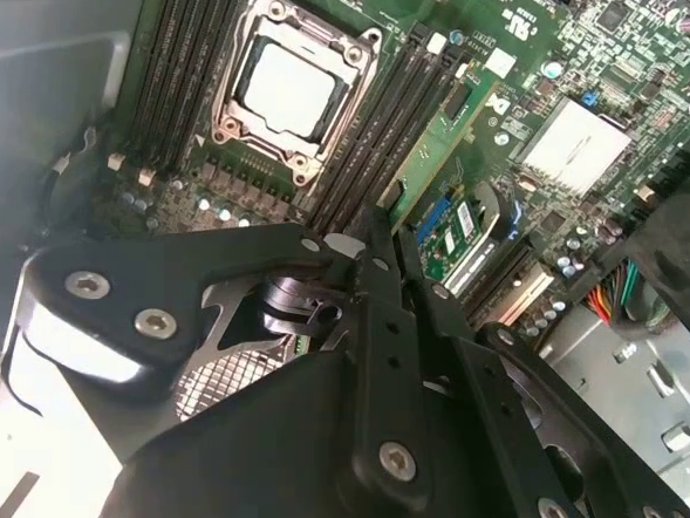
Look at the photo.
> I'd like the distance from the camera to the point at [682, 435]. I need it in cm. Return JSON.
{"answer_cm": 21.7}
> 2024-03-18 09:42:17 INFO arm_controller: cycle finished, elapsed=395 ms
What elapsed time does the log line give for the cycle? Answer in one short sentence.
The log line gives an elapsed time of 395 ms.
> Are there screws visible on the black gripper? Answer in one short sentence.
Yes, there are several screws on the black gripper.
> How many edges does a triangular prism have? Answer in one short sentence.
A triangular prism has nine edges.
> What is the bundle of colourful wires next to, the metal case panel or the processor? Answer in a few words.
the metal case panel
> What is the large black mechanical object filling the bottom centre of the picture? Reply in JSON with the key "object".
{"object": "robot gripper"}
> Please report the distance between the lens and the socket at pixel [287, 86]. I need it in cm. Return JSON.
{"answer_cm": 26.0}
